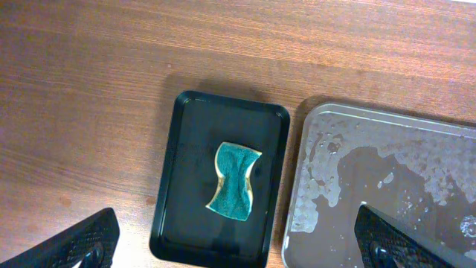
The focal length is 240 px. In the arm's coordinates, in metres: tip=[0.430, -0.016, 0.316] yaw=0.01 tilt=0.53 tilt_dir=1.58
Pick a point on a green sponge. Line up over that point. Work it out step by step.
Green sponge: pixel (236, 181)
Where the gripper would land: (238, 169)
Gap right in the picture ≈ -0.003 m
Gap up in the picture ≈ -0.019 m
Picture right, in the arm's axes = (cos(yaw), sin(yaw)) = (cos(0.01), sin(0.01)) = (1.000, 0.010)
Picture up, in the arm's axes = (-sin(yaw), cos(yaw)) = (-0.010, 1.000)
Move = gap right · picture right + gap up · picture up = -0.003 · (1.000, 0.010) + (-0.019) · (-0.010, 1.000) = (-0.003, -0.019) m
Goal = tip + move = (0.430, -0.016) + (-0.003, -0.019) = (0.427, -0.035) m
Distance to move = √((-0.003)² + (-0.019)²) = 0.019 m
Lined up to begin with (within 0.02 m)? 0.019 < 0.02, so yes
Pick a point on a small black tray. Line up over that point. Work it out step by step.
Small black tray: pixel (187, 150)
Where the gripper would land: (238, 169)
Gap right in the picture ≈ -0.090 m
Gap up in the picture ≈ 0.031 m
Picture right, in the arm's axes = (cos(yaw), sin(yaw)) = (cos(0.01), sin(0.01)) = (1.000, 0.010)
Picture up, in the arm's axes = (-sin(yaw), cos(yaw)) = (-0.010, 1.000)
Move = gap right · picture right + gap up · picture up = -0.090 · (1.000, 0.010) + 0.031 · (-0.010, 1.000) = (-0.090, 0.030) m
Goal = tip + move = (0.430, -0.016) + (-0.090, 0.030) = (0.340, 0.014) m
Distance to move = √((-0.090)² + 0.030²) = 0.095 m
Lined up to begin with (within 0.02 m)? 0.095 ≥ 0.02, so no
